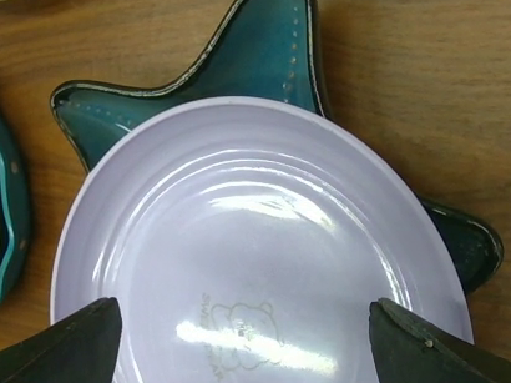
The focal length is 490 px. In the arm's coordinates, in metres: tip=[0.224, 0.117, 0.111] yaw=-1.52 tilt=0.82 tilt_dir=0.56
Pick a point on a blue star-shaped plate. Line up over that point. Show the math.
Blue star-shaped plate: pixel (263, 50)
Spot straight below the gripper: (311, 268)
Gap right in the image ≈ -0.023 m
Gap up in the image ≈ 0.087 m
Image right, in the arm's axes = (cos(yaw), sin(yaw)) = (cos(-1.52), sin(-1.52)) = (0.051, -0.999)
Image up, in the arm's axes = (-sin(yaw), cos(yaw)) = (0.999, 0.051)
Move = gap right * image right + gap up * image up = -0.023 * (0.051, -0.999) + 0.087 * (0.999, 0.051) = (0.086, 0.027) m
Target = tip + move = (0.224, 0.117) + (0.086, 0.027) = (0.310, 0.144) m
Distance to move = sqrt(0.086^2 + 0.027^2) = 0.090 m
Already lined up (within 0.02 m)? 0.090 >= 0.02, so no
